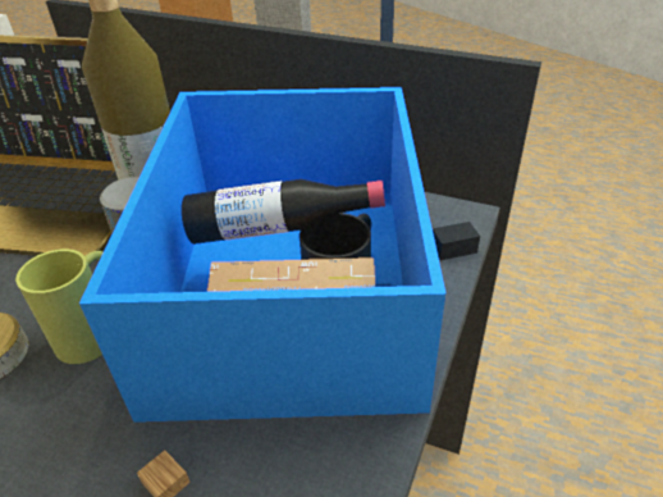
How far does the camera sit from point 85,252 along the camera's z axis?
76.9 centimetres

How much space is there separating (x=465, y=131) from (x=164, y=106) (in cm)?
46.9

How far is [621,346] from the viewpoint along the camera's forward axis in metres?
1.737

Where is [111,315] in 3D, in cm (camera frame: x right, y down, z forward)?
(-18.3, 5.6, 47.8)

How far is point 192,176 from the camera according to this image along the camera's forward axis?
0.790 meters

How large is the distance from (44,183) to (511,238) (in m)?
1.704

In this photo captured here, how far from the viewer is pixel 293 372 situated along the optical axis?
1.730ft

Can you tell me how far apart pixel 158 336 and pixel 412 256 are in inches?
10.57

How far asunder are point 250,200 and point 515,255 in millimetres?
1642

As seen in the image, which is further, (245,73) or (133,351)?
(245,73)

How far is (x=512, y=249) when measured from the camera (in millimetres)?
2115

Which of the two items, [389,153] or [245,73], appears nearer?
[389,153]

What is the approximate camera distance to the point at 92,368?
2.078ft

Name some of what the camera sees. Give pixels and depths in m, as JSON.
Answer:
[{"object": "bottle", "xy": [271, 208], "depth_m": 0.640}, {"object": "laptop", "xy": [24, 147], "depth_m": 0.947}, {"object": "block", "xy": [163, 478], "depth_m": 0.511}]

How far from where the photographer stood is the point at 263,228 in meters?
0.652

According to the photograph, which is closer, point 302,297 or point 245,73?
point 302,297

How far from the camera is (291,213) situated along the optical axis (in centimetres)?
64.0

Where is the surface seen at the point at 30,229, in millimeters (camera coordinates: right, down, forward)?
(-423, -26, 813)
